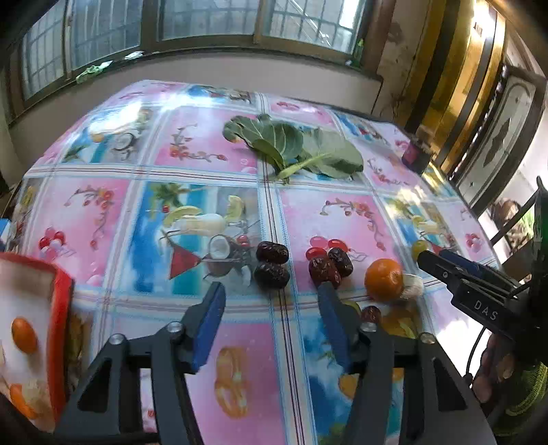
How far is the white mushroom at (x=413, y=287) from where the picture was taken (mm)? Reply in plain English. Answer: Maybe 152 millimetres.
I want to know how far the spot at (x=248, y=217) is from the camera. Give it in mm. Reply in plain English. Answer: Approximately 203 millimetres.
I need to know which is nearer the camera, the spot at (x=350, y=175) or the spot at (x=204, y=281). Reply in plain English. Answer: Looks like the spot at (x=204, y=281).
